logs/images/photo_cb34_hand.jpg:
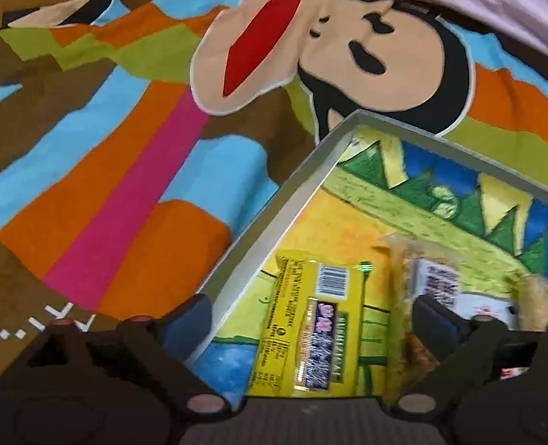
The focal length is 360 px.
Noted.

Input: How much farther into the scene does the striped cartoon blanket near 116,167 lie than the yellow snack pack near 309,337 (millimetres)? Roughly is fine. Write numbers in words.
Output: Fifty-six millimetres.
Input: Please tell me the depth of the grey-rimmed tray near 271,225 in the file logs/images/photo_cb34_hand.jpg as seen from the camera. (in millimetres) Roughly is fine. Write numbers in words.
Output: Two hundred twenty millimetres.
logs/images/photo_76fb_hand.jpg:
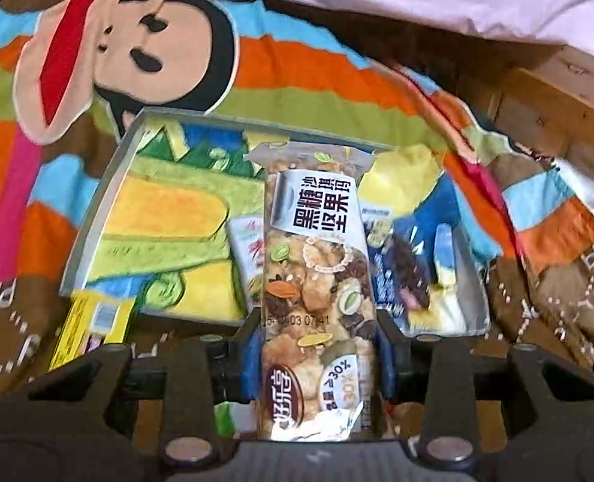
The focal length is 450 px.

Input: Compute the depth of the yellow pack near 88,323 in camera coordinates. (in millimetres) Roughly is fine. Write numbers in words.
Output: Two hundred eighty-nine millimetres.
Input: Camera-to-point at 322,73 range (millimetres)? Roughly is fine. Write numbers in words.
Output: Five hundred fifty-six millimetres.
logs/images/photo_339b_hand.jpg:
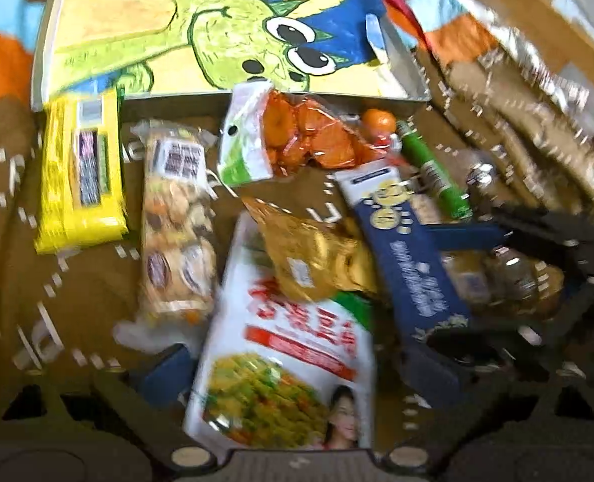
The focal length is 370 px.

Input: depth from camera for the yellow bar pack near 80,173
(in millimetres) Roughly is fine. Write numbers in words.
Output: One hundred eighty-three millimetres.
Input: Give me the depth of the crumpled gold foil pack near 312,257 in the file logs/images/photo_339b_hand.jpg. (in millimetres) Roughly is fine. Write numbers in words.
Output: One hundred ninety-four millimetres.
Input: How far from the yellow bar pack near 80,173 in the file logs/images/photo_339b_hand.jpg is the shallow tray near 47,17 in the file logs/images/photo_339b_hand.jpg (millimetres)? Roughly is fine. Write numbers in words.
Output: One hundred seventy-three millimetres.
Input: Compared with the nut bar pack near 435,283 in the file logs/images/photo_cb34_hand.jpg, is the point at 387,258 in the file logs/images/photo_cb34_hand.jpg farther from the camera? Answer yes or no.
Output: Yes.
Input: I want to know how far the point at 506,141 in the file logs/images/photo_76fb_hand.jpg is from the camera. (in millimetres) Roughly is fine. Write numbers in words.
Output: Five hundred seventy-one millimetres.
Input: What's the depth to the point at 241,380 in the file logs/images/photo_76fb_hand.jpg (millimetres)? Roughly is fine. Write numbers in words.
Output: One hundred six millimetres.
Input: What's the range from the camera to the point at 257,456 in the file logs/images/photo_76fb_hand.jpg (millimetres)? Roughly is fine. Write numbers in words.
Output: Sixty millimetres.
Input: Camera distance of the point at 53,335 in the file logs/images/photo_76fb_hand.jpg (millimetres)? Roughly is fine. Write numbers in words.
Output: Two hundred eighty-six millimetres.
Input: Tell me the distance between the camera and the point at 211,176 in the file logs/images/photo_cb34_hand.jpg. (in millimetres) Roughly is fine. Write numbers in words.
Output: Two hundred fifteen millimetres.
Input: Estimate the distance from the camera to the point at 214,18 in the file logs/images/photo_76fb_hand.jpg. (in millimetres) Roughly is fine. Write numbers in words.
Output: Five hundred fifty-three millimetres.
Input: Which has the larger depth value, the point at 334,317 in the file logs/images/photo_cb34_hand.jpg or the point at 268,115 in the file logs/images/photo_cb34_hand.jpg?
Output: The point at 268,115 in the file logs/images/photo_cb34_hand.jpg.
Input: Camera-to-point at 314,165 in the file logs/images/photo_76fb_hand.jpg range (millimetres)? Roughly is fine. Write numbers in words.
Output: One hundred seventy-three millimetres.
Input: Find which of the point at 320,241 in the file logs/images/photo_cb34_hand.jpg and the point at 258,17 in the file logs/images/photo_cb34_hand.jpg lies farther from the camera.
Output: The point at 258,17 in the file logs/images/photo_cb34_hand.jpg.
